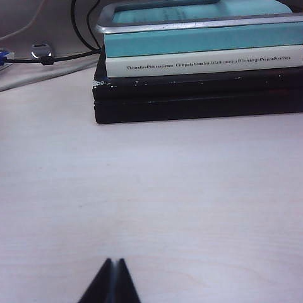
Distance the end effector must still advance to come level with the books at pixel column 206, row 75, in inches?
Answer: 11.7
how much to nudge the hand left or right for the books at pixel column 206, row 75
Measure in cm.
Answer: 8.5 to the right
